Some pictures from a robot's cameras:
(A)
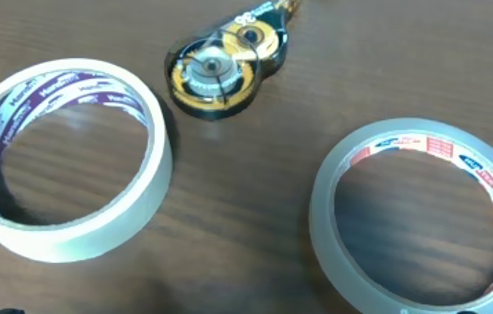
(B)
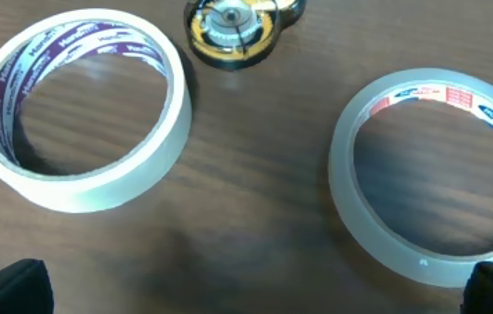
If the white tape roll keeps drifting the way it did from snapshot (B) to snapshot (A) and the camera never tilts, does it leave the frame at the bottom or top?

bottom

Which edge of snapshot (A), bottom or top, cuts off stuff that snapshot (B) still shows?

bottom

